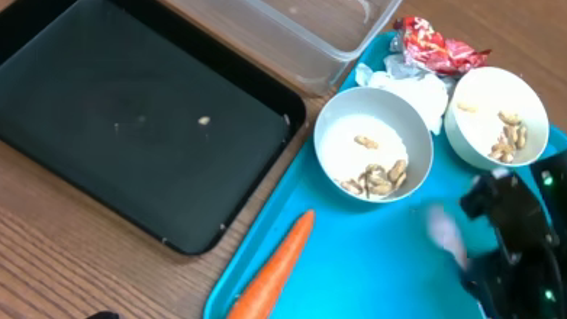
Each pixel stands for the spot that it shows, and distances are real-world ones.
(1) how far between the point at x=10, y=268 and the point at x=48, y=251
Solution: A straight line from the point at x=10, y=268 to the point at x=48, y=251 would be 2.9 cm long.
(2) Length of the straight line joining the point at x=271, y=210 and the point at x=543, y=248?
Solution: The point at x=543, y=248 lies at a distance from the point at x=271, y=210 of about 23.8 cm.
(3) Is the gap between the camera and the point at x=469, y=280 smaller than 30 cm?
Solution: No
(4) Measure the straight-line distance from the point at x=469, y=280 to the point at x=553, y=9.
Solution: The actual distance between the point at x=469, y=280 and the point at x=553, y=9 is close to 43.4 cm.
(5) is the point at x=553, y=9 nearer to camera compared to the point at x=10, y=268
Solution: No
(6) Looking at this photo, what's the depth of the point at x=312, y=268?
Solution: The z-distance from the camera to the point at x=312, y=268 is 44.2 cm.
(7) depth of the point at x=271, y=210 relative to the point at x=543, y=248, how much more
Solution: Subtracting the depth of the point at x=543, y=248 from that of the point at x=271, y=210 gives 11.1 cm.
(8) What is the depth value of the point at x=48, y=251?
Solution: The depth of the point at x=48, y=251 is 41.9 cm.
